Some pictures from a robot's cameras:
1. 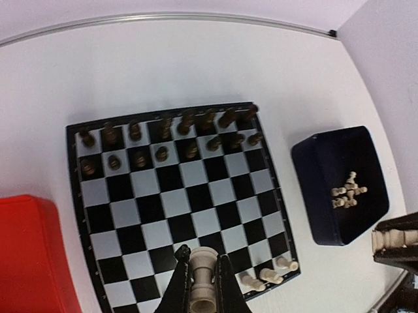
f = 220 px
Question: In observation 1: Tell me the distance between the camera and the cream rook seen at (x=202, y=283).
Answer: Relative to the camera, the cream rook seen at (x=202, y=283) sits at a depth of 7.9 centimeters.

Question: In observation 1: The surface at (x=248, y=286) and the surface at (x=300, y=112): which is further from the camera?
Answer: Between the surface at (x=248, y=286) and the surface at (x=300, y=112), the greater distance from the camera belongs to the surface at (x=300, y=112).

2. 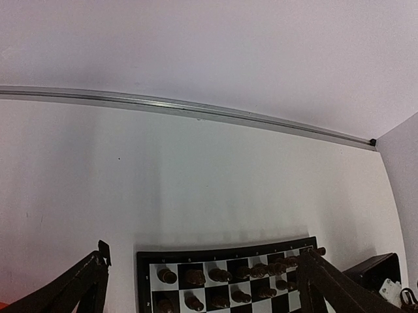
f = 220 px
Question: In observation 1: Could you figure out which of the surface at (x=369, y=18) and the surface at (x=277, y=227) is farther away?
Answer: Between the surface at (x=369, y=18) and the surface at (x=277, y=227), the more distant from the lens is the surface at (x=369, y=18).

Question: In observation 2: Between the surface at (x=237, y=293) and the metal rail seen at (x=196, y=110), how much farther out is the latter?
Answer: The extra depth of the metal rail seen at (x=196, y=110) over the surface at (x=237, y=293) is 15.1 centimeters.

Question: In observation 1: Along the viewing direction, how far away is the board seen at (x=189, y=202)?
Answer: The board seen at (x=189, y=202) appears at a camera distance of 27.2 centimeters.

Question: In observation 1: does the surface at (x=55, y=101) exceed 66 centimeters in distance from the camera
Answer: no

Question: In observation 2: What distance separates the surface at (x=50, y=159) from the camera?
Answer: In camera coordinates, the surface at (x=50, y=159) has a depth of 25.1 centimeters.

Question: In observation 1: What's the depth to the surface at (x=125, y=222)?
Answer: The surface at (x=125, y=222) is at a depth of 24.4 centimeters.

